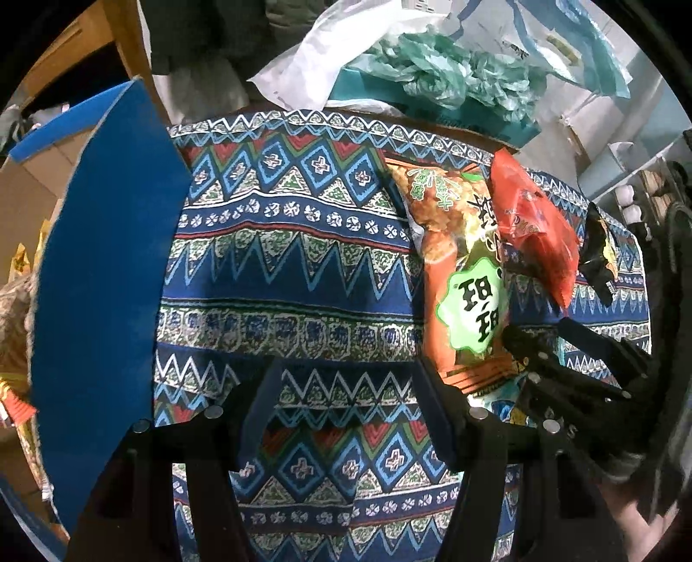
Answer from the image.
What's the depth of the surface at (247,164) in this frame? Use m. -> Approximately 0.177 metres.
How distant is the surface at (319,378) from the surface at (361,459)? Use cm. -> About 6.3 centimetres apart.
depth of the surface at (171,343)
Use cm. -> Estimated at 15.3 centimetres.
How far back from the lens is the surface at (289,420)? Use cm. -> Maybe 14.2 centimetres.
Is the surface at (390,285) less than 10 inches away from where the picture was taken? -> Yep.
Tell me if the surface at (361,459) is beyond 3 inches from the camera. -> Yep.
